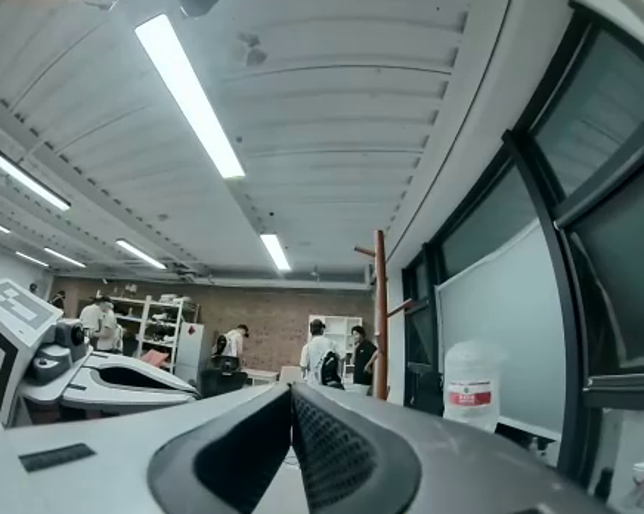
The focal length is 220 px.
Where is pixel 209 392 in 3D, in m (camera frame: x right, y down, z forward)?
(-1.181, 1.444, 1.938)

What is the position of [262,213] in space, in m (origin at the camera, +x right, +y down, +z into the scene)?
(-0.764, -0.572, 2.792)

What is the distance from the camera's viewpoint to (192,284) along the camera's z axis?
4.675 m

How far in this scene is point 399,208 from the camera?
2.636 metres

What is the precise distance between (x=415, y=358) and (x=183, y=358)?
4.070 metres

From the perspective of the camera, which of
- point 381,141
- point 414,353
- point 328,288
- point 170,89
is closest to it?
point 170,89

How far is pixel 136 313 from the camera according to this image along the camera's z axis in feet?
13.248

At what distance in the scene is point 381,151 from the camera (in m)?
1.878

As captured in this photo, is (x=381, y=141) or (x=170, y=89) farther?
(x=381, y=141)

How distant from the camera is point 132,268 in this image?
4.247 meters

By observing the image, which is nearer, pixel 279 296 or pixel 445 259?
pixel 445 259

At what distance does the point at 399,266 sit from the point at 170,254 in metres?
4.123

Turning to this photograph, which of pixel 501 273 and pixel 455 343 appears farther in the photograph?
pixel 455 343

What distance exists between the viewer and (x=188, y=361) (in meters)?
3.488

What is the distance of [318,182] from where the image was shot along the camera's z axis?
2.270 metres

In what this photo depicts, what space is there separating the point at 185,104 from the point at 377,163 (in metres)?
1.621

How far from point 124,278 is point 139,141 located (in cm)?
457.3

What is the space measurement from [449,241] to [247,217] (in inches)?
94.18

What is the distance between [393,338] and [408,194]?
6.911 feet

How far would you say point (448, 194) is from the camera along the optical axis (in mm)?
1907

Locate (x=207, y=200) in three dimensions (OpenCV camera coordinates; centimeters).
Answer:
(-139.2, -72.3, 249.5)

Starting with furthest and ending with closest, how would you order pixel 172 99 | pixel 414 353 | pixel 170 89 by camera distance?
1. pixel 414 353
2. pixel 172 99
3. pixel 170 89

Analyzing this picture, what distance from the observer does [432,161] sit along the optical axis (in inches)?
70.54
